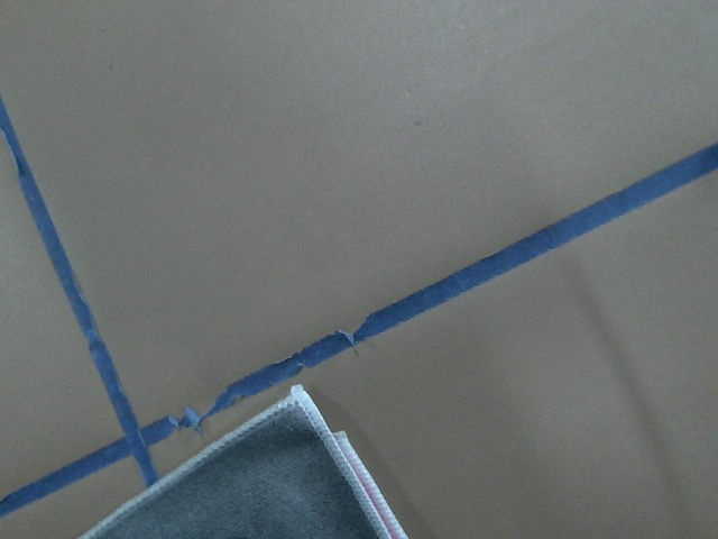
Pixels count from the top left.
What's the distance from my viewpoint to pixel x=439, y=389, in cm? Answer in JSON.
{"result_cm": 24.0}
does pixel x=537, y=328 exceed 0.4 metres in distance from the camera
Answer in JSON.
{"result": false}
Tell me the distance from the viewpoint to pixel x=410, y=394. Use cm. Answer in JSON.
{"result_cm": 24.3}
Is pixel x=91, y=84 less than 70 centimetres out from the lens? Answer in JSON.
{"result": true}
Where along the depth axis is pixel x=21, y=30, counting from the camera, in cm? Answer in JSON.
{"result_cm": 29.8}
